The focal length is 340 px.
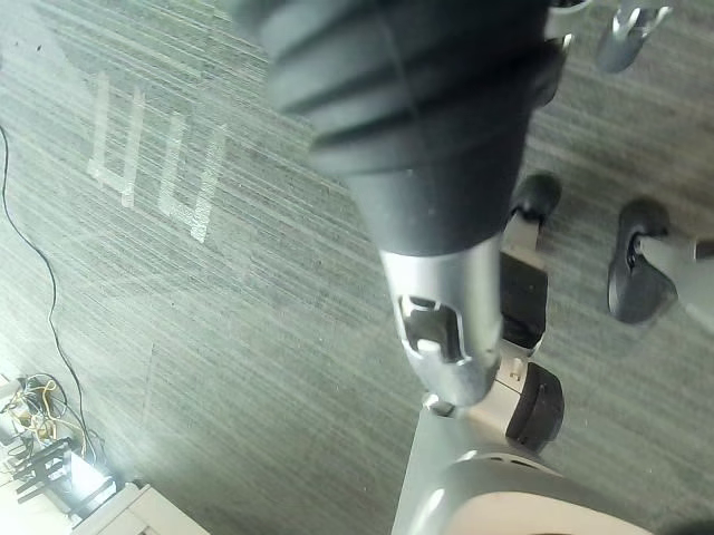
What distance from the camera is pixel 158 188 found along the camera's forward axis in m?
0.771

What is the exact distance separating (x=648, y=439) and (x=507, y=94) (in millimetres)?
832

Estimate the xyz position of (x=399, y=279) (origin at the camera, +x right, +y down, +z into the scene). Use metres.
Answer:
(0.014, 0.000, 0.094)

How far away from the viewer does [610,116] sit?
536mm

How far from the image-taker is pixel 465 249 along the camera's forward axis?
0.275ft

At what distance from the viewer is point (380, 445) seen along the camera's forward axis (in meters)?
0.762

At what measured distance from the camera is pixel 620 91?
52.9 cm

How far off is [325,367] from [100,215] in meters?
0.666

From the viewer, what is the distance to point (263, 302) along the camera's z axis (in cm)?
76.1

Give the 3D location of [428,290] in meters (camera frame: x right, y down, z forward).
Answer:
(0.022, 0.003, 0.091)

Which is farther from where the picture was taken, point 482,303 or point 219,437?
point 219,437

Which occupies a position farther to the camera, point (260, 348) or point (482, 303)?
point (260, 348)

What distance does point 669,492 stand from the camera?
0.629 metres

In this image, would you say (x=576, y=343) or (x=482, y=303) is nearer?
(x=482, y=303)

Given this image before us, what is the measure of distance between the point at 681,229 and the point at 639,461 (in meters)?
0.435

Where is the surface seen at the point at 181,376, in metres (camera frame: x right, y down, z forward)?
(-0.425, 0.243, 0.855)

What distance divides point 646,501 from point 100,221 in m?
1.335

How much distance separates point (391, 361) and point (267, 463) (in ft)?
1.377

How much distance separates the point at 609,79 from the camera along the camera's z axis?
529 millimetres

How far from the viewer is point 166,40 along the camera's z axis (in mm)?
703

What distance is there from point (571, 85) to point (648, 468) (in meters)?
0.707

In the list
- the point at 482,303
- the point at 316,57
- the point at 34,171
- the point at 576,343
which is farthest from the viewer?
the point at 34,171

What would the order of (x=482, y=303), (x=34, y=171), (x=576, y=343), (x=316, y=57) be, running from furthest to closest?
(x=34, y=171)
(x=576, y=343)
(x=482, y=303)
(x=316, y=57)
